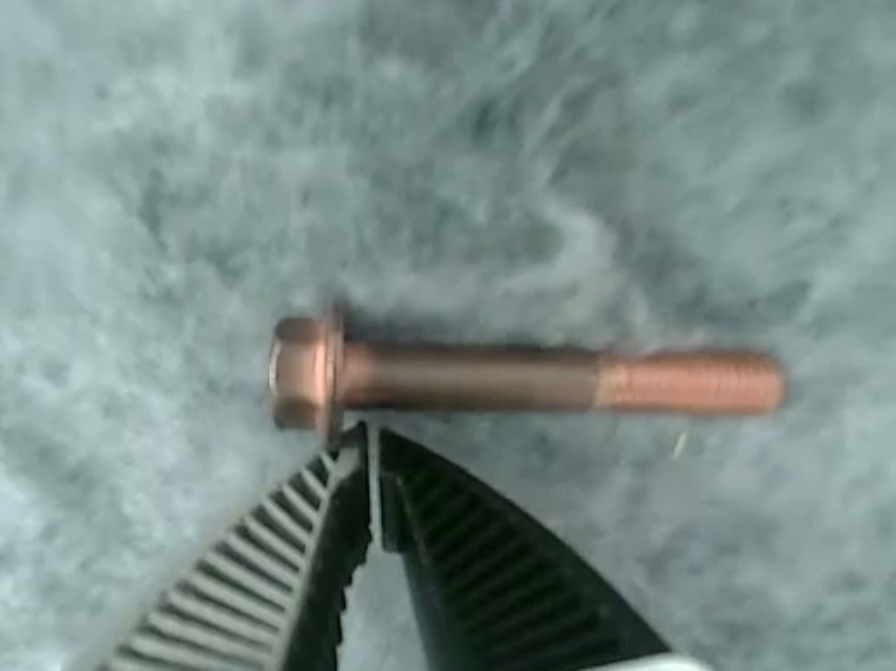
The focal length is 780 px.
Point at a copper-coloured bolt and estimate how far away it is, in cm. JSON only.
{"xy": [503, 378], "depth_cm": 11.6}
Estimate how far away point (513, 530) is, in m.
0.104
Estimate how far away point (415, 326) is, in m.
0.112
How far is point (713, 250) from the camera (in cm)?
11.2
